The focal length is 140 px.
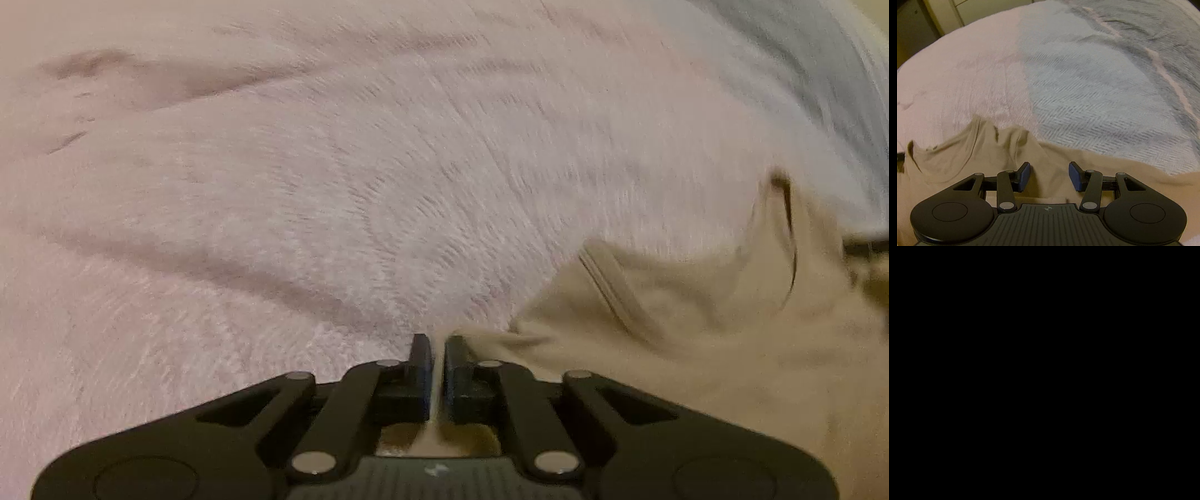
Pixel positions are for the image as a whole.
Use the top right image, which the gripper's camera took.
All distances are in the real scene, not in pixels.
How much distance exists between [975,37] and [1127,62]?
1.696 feet

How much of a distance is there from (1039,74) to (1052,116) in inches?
3.61

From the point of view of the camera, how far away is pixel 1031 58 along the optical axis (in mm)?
251

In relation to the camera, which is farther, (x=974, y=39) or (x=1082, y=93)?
(x=974, y=39)

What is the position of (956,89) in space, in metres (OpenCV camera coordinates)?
(-0.206, -0.093, 0.251)

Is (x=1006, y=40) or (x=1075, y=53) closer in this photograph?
(x=1075, y=53)

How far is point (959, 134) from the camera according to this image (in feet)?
0.624

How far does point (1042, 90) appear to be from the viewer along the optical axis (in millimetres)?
207

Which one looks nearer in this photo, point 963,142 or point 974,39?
point 963,142

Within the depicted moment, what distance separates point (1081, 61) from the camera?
0.748 feet

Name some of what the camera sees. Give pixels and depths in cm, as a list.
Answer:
- grey-blue herringbone blanket [1086,94]: 19.4 cm

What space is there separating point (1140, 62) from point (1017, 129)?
26.1 centimetres

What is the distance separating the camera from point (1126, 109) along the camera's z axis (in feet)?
0.571

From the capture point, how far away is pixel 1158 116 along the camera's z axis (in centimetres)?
16.2

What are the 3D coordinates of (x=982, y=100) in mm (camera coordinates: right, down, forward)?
(-115, -52, 218)

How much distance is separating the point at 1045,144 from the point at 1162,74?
25.7 centimetres

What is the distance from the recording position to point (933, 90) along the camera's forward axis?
0.907 ft

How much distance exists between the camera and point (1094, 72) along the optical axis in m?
0.211
